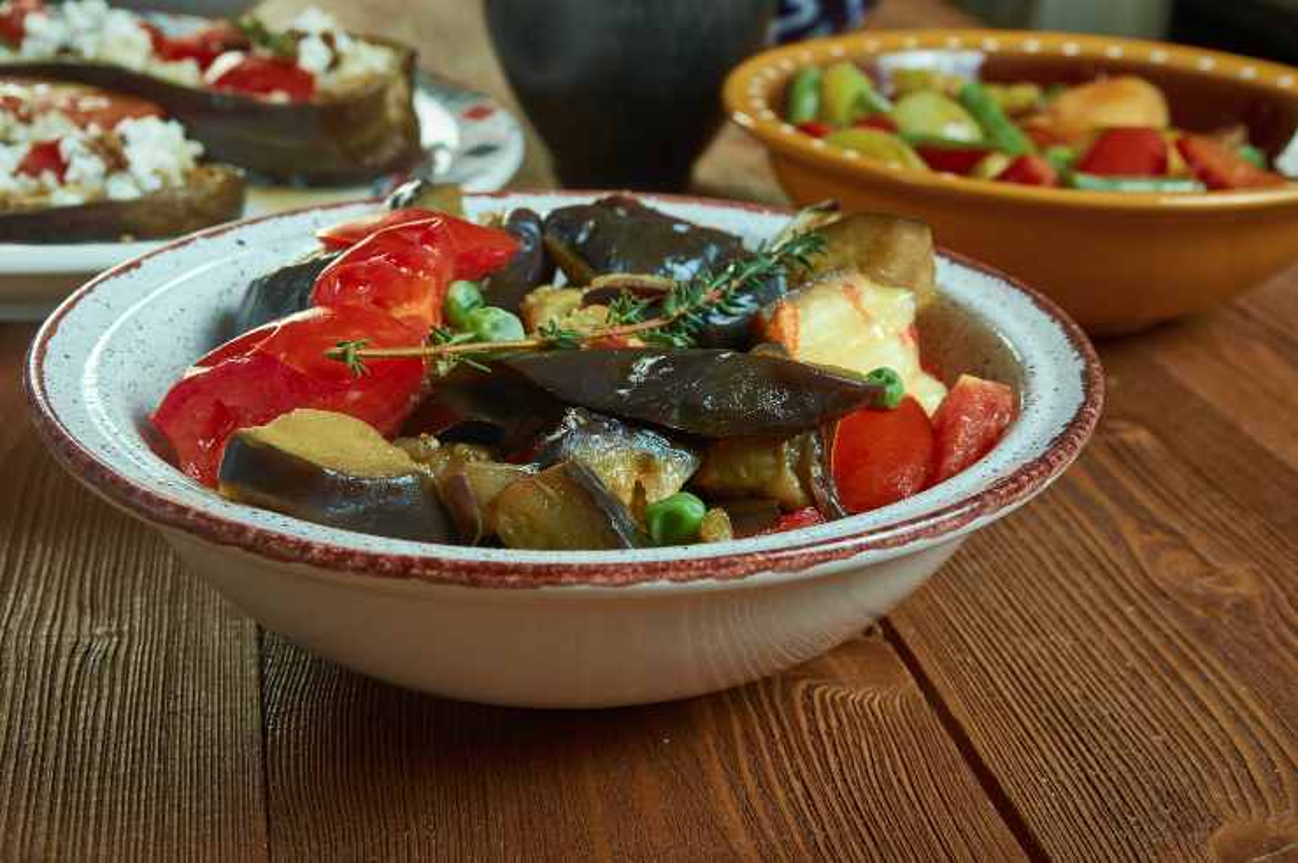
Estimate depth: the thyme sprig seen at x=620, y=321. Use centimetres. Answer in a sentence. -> The thyme sprig seen at x=620, y=321 has a depth from the camera of 41.2 centimetres.
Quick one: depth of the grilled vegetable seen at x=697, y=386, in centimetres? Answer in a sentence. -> The range from the camera to the grilled vegetable seen at x=697, y=386 is 38.6 centimetres.
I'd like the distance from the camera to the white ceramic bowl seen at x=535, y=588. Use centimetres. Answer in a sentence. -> From the viewpoint of this photo, the white ceramic bowl seen at x=535, y=588 is 33.8 centimetres away.
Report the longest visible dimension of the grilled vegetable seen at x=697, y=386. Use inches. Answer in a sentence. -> In real life, the grilled vegetable seen at x=697, y=386 is about 2.6 inches long.
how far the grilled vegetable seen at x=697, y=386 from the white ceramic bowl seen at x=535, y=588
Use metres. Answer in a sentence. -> distance from the grilled vegetable seen at x=697, y=386 to the white ceramic bowl seen at x=535, y=588 is roughly 0.063 metres
